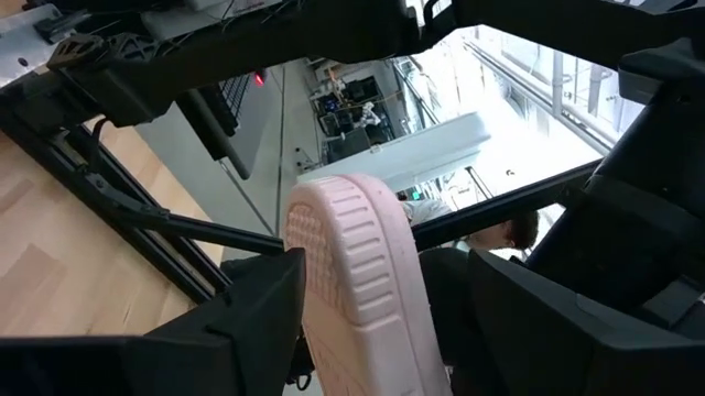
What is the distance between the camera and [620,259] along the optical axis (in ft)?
0.464

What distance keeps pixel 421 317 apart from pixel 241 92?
0.824m

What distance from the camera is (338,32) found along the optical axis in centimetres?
29.4

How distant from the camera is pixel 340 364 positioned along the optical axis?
11.8 centimetres

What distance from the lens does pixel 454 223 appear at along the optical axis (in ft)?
1.724

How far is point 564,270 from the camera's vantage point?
155 mm

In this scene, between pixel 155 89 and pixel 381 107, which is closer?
pixel 155 89

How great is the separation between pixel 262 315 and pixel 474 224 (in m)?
0.494

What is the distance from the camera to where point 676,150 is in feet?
0.456

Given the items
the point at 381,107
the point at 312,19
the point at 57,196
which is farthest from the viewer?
the point at 381,107

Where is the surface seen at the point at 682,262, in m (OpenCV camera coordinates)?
(0.124, 0.023, 0.133)

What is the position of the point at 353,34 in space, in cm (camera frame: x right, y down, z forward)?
(-0.2, -13.8, 29.3)

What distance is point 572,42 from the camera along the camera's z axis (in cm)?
21.7

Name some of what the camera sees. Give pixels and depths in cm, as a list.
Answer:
- ridged sole [364,253]: 10.2 cm

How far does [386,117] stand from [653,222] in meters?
5.017

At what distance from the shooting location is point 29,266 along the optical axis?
33.5cm

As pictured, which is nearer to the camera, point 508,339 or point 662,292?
point 508,339

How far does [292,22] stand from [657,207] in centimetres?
27.3
